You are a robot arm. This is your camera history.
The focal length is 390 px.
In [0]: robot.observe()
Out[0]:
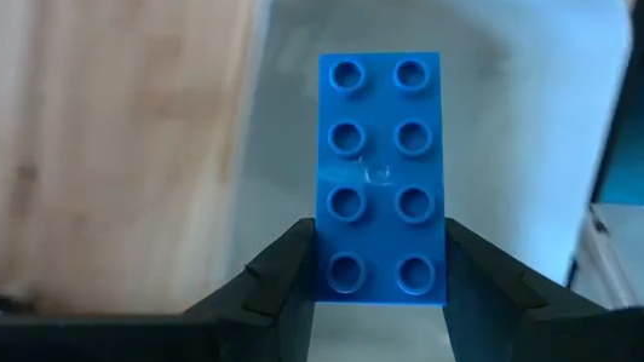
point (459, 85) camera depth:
21.7cm
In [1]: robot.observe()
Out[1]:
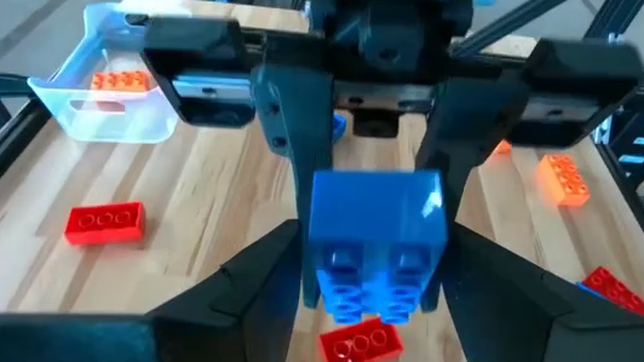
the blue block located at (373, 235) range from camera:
8.6cm
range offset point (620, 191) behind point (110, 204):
8.1cm
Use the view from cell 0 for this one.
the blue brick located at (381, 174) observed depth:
9.4cm
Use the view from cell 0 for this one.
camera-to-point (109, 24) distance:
18.6cm
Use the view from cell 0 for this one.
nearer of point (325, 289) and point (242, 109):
Point (325, 289)
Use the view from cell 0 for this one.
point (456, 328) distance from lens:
8.3cm
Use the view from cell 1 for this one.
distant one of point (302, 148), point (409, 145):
Point (409, 145)
